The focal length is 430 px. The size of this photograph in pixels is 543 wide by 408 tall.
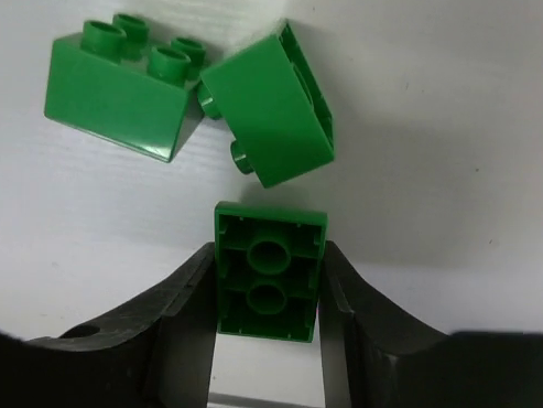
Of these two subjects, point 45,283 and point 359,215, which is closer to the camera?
point 359,215

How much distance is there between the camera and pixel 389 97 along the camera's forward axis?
4.81 inches

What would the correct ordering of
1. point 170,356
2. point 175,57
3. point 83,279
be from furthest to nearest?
point 83,279 → point 175,57 → point 170,356

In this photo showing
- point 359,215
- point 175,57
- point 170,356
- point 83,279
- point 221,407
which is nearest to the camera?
point 170,356

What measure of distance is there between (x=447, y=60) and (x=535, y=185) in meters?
0.05

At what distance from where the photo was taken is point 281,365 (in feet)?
0.59

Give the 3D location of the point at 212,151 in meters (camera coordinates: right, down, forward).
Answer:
(-0.019, -0.016, 0.136)

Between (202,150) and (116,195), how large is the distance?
3.5 centimetres

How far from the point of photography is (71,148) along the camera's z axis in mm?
140

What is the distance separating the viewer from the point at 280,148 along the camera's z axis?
101mm

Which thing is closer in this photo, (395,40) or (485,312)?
(395,40)

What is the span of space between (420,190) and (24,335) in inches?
6.71

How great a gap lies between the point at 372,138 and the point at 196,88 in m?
0.06

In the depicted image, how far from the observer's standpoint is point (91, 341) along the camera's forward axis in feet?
0.22

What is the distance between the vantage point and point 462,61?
115 mm

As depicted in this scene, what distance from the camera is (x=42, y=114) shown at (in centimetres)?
13.6

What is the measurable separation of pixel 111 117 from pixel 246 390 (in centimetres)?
13.7

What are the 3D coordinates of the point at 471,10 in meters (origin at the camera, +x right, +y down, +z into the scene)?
(0.052, -0.050, 0.109)

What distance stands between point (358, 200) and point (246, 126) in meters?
0.06

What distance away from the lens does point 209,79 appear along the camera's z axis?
95 mm

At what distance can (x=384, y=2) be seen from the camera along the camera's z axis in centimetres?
11.1

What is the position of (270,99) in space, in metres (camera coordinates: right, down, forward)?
(0.000, -0.023, 0.095)

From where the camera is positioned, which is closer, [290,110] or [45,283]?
[290,110]
